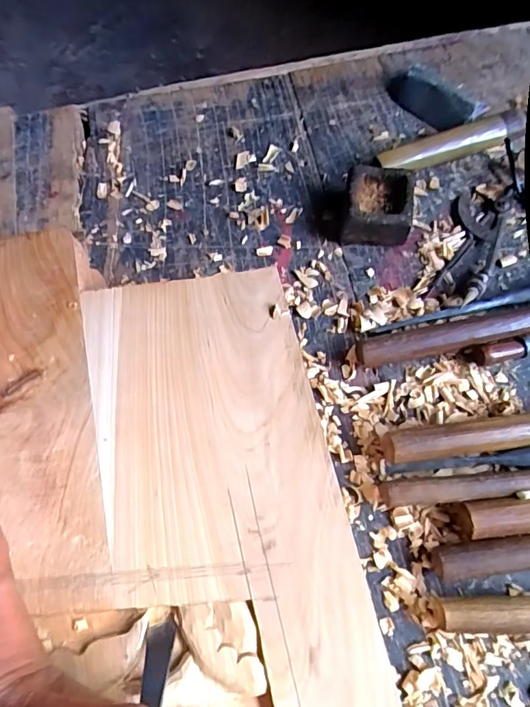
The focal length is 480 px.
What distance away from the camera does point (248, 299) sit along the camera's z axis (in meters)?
0.260

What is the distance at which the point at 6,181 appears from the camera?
371 millimetres

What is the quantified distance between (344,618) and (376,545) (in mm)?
73

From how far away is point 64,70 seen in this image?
111.9 cm

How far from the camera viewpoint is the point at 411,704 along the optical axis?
24.0 centimetres

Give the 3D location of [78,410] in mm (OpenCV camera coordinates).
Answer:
(-92, 28, 237)

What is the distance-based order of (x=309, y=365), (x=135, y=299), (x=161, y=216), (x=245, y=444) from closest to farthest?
(x=245, y=444) → (x=135, y=299) → (x=309, y=365) → (x=161, y=216)

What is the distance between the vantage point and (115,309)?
0.260m

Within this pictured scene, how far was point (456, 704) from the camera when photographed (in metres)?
0.240

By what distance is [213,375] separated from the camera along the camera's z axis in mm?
241

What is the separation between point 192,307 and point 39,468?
0.108 meters

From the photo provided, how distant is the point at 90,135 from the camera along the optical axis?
38.8 cm

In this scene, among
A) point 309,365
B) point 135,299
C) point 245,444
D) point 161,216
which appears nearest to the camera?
point 245,444

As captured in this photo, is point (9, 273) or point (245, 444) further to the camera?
point (9, 273)

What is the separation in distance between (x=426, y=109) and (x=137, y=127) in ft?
0.761

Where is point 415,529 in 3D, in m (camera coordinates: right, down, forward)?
(0.085, 0.099, 0.270)

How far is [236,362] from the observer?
0.805 ft

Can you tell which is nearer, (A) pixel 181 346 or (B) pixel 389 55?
(A) pixel 181 346

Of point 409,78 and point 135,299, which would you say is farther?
point 409,78

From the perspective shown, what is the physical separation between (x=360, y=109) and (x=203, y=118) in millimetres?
127

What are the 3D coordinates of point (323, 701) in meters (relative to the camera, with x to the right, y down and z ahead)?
(0.023, 0.139, 0.192)

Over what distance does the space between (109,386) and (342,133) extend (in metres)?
0.273

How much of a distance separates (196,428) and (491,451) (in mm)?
165
